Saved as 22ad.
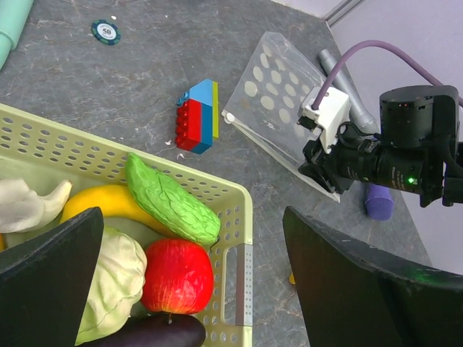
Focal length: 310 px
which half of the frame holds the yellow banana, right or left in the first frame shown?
left
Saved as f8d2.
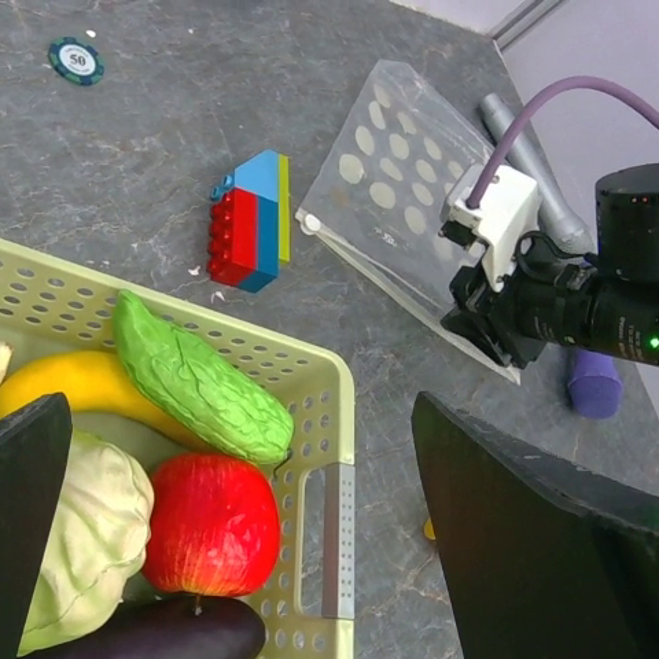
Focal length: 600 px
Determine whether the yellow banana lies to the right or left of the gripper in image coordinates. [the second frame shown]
left
